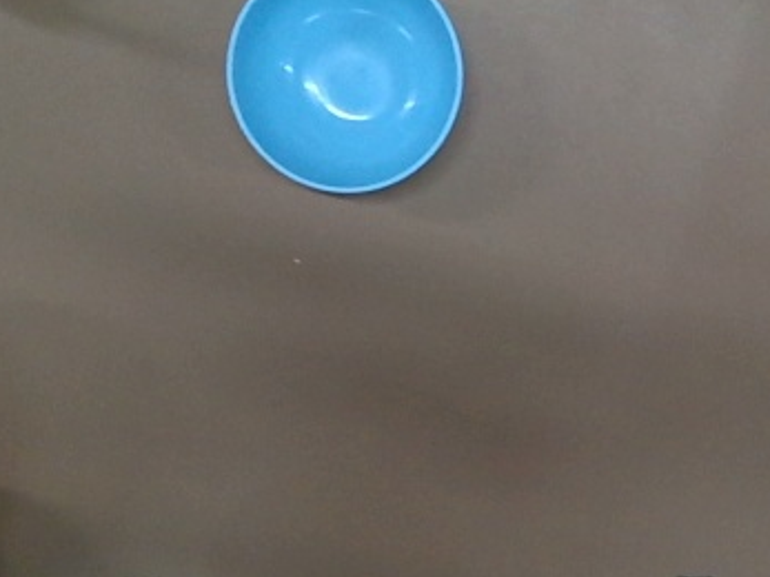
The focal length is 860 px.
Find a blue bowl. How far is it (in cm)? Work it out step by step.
Position in the image: (345, 72)
Edges: (227, 73), (464, 73)
Apparent size = 464 - 227 = 237 px
Real size: about 13.8 cm
Distance from the camera = focal length * real size / apparent size = 860 * 13.8 / 237 = 50.1 cm
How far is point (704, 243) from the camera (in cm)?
56.5
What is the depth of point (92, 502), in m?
0.596
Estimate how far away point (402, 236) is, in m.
0.563
